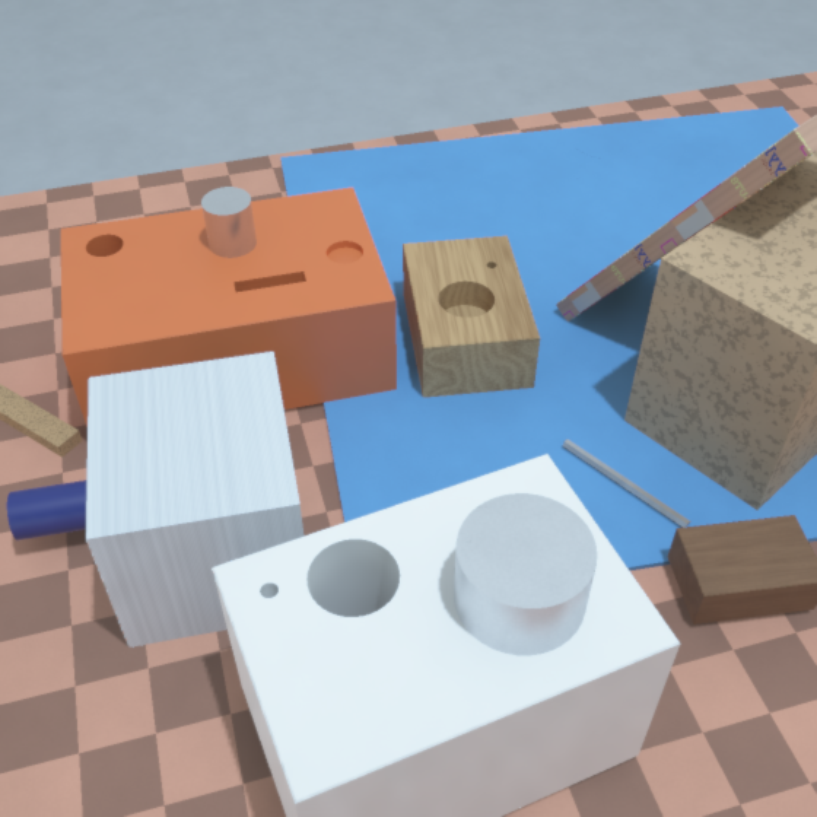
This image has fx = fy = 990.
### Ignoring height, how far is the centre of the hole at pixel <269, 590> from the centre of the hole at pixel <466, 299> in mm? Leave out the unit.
185

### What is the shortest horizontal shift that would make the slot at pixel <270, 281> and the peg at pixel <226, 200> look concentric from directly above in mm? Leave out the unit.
32

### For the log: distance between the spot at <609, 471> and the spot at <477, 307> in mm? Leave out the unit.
100

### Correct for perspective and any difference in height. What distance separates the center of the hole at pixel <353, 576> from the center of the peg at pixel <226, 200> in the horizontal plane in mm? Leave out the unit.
190

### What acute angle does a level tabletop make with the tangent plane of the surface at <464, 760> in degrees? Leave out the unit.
90

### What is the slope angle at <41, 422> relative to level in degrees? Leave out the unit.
0

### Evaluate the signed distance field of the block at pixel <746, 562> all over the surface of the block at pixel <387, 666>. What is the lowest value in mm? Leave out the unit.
44

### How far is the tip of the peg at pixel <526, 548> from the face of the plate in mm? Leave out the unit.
23

